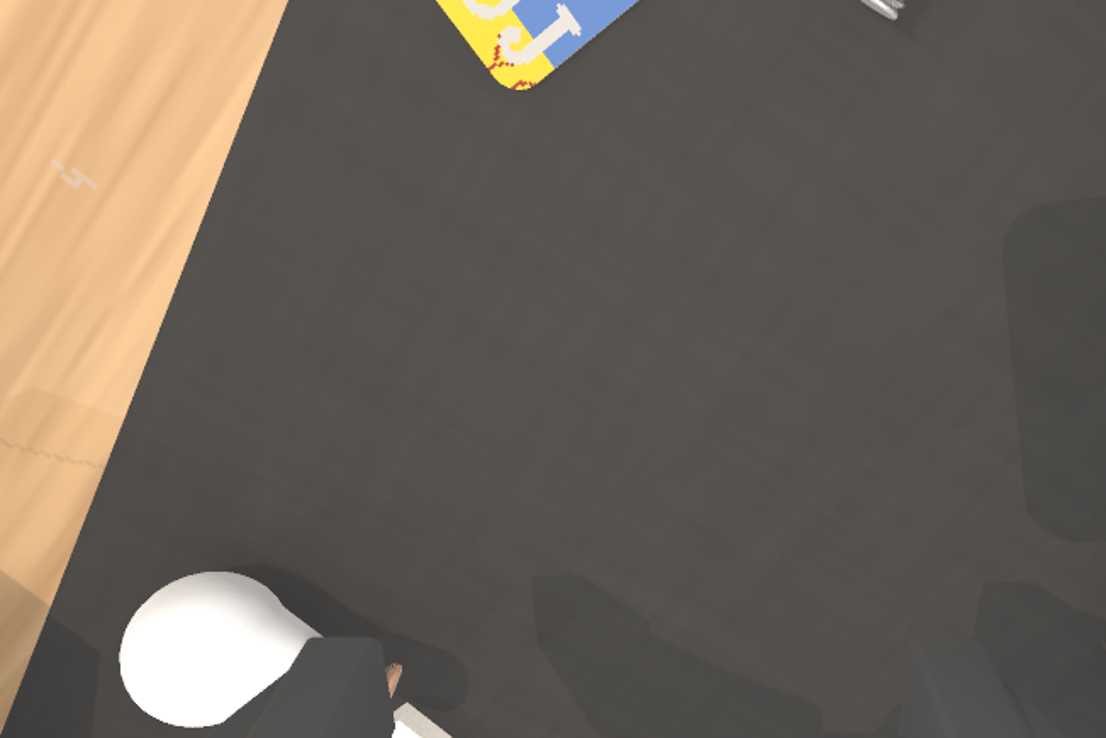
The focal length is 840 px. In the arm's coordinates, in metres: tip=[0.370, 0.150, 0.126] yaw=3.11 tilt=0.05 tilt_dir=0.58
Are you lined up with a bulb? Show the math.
Bulb: at (211, 648)
Where the gripper would land: (662, 530)
Error right in the picture ~ -0.057 m
Error up in the picture ~ -0.008 m
Picture right, in the arm's axes = (cos(yaw), sin(yaw)) = (cos(3.11), sin(3.11)) = (-1.000, 0.032)
Picture up, in the arm's axes = (-sin(yaw), cos(yaw)) = (-0.032, -1.000)
Move = error right * picture right + error up * picture up = -0.057 * (-1.000, 0.032) + (-0.008) * (-0.032, -1.000) = (0.057, 0.006) m
New position = tip + move = (0.370, 0.150) + (0.057, 0.006) = (0.427, 0.156) m
Length of the move = sqrt(0.057**2 + 0.006**2) = 0.057 m
Lined up (within 0.02 m)? 0.057 >= 0.02, so no
